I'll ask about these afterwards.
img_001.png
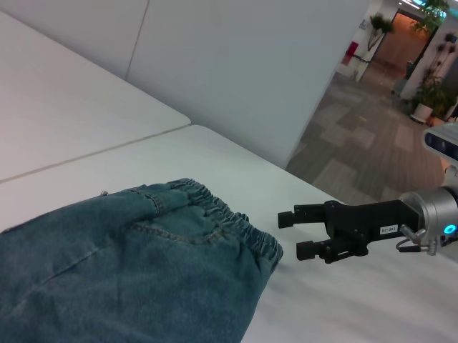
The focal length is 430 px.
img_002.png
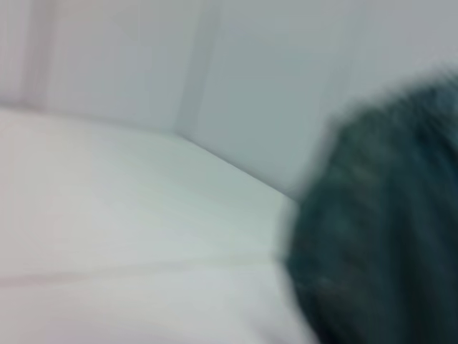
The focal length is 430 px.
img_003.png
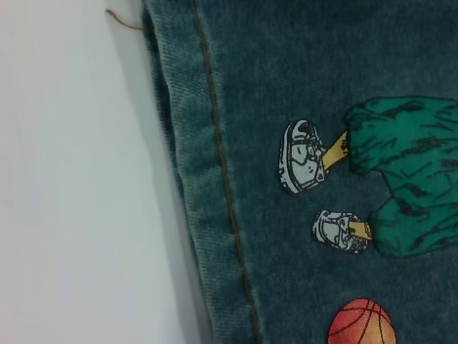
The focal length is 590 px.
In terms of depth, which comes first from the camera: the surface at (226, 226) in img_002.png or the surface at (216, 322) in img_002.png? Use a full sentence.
Of the surface at (216, 322) in img_002.png and the surface at (226, 226) in img_002.png, the one nearer the lens is the surface at (216, 322) in img_002.png.
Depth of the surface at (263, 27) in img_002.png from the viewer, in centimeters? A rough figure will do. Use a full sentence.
The z-distance from the camera to the surface at (263, 27) in img_002.png is 97 cm.
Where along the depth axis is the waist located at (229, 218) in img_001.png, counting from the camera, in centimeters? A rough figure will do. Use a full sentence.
Measured from the camera, the waist located at (229, 218) in img_001.png is 47 cm away.
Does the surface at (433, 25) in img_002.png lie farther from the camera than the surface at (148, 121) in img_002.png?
No
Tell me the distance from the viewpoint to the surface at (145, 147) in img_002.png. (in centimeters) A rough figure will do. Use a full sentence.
From where the picture was taken, the surface at (145, 147) in img_002.png is about 93 cm away.
